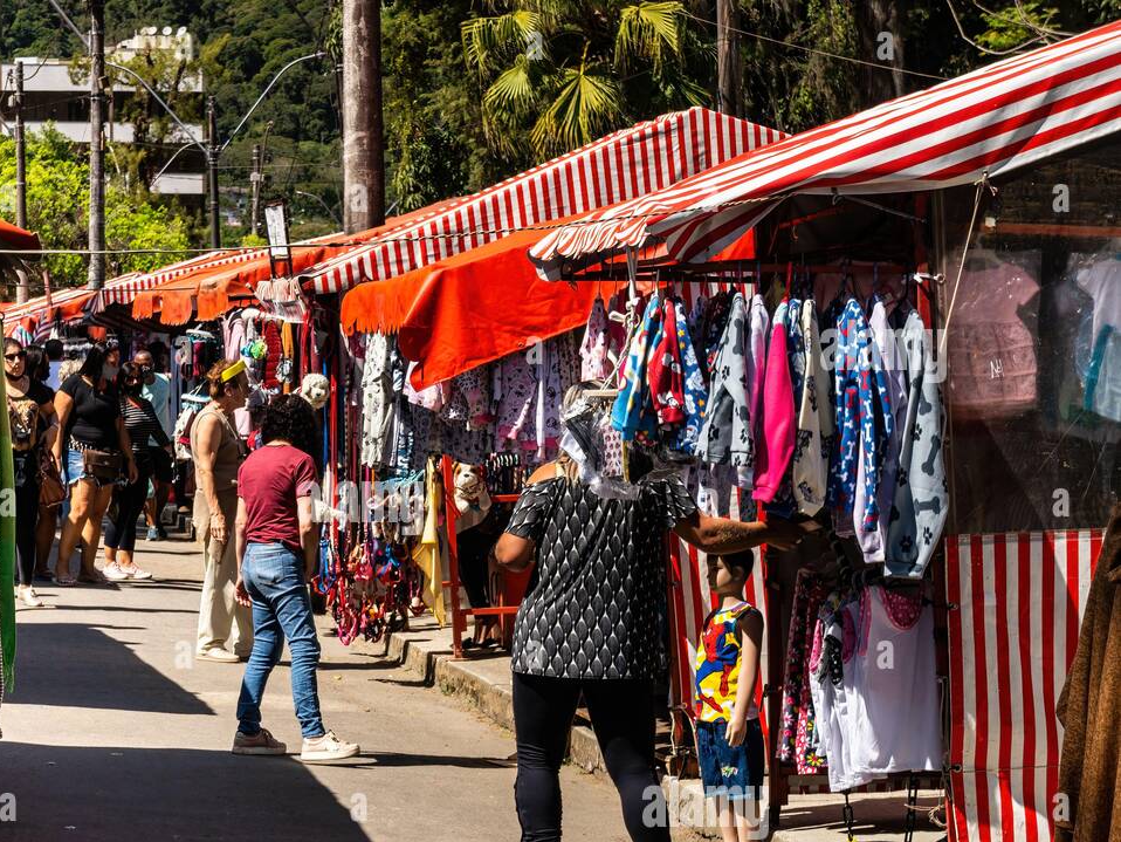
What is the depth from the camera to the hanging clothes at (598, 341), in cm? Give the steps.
Edge pixels: (603, 299), (585, 382)
True size across the view ≈ 38.6 cm
Size in pixels = √((603 − 585)² + (382 − 299)²) = 85 px
Focal length ≈ 1890 px
Distance from the camera = focal length × true size / size in pixels = 1890 × 38.6 / 85 = 858.3 cm
